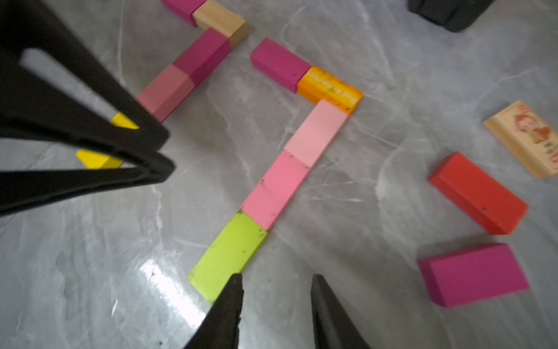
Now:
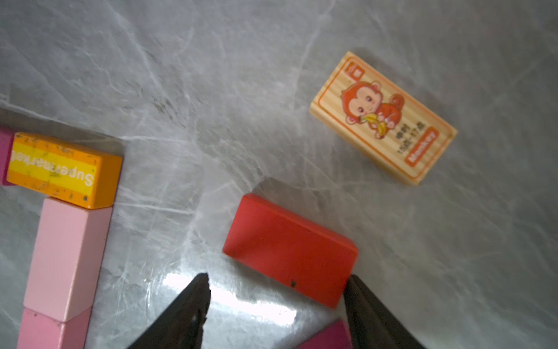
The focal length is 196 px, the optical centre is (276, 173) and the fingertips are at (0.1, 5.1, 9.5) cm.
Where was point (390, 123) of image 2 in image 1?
[542, 138]
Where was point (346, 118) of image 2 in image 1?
[516, 127]
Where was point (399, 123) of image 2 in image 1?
[547, 140]
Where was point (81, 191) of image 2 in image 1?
[346, 104]
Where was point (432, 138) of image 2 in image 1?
out of view
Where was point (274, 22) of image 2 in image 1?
[466, 76]
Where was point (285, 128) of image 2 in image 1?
[465, 125]
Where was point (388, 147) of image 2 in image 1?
[540, 149]
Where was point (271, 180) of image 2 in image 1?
[452, 148]
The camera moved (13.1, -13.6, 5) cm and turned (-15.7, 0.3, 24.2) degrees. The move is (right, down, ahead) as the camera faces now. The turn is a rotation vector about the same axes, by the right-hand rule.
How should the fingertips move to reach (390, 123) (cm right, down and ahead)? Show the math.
Match in image 1: (542, 138)
Lens distortion: small
Corrected for the turn = (542, 138) rotated by (15.7, -0.3, -24.2) degrees = (532, -51)
Parallax in y = -51 - 123 = -174 px
Pixels from centre = -51 - 173 = -224 px
Depth = (focal length * move down - pixels from centre * move ahead) / parallax = (196 * (-13.6) - (-224) * 5) / (-174) = (-2665.6 - (-1120)) / (-174) = -1545.6 / (-174) = 8.9 cm
Right of the camera: about 5.2 cm
Down from the camera: about -2.1 cm
From the fingertips = (right, down, depth) - fingertips = (5.2, -2.1, 8.9) - (0.1, 5.1, 9.5) = (5.1, -7.2, -0.6) cm
Between the fingers? no
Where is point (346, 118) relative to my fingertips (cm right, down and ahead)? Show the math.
Match in image 1: (516, 127)
Lens distortion: small
Corrected for the turn = (516, 127) rotated by (15.7, -0.3, -24.2) degrees = (501, -52)
Parallax in y = -52 - 118 = -170 px
Pixels from centre = -52 - 173 = -225 px
Depth = (focal length * move down - pixels from centre * move ahead) / parallax = (196 * (-13.6) - (-225) * 5) / (-170) = (-2665.6 - (-1125)) / (-170) = -1540.6 / (-170) = 9.1 cm
Right of the camera: about 3.2 cm
Down from the camera: about -2.4 cm
From the fingertips = (right, down, depth) - fingertips = (3.2, -2.4, 9.1) - (0.1, 5.1, 9.5) = (3.1, -7.5, -0.4) cm
Between the fingers? no
